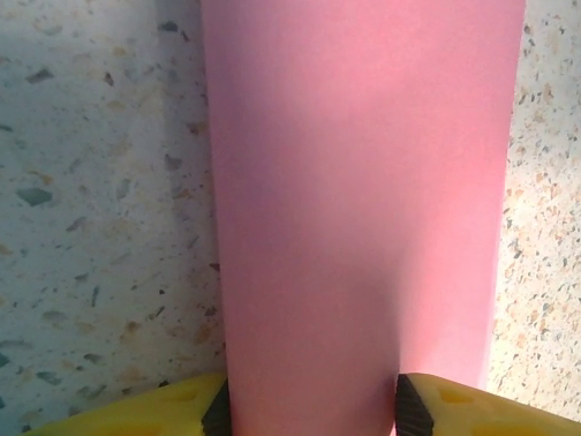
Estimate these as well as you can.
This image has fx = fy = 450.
When the spot at x=182, y=38 and the spot at x=482, y=83 are compared by camera distance, the farther is the spot at x=482, y=83.
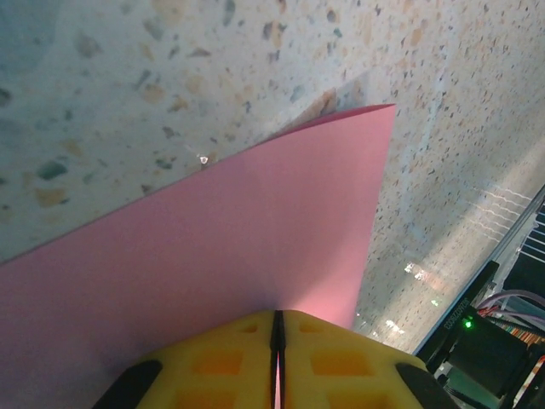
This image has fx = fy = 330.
When the spot at x=275, y=191 and the spot at x=355, y=310 are compared by camera distance, the farther is the spot at x=355, y=310.
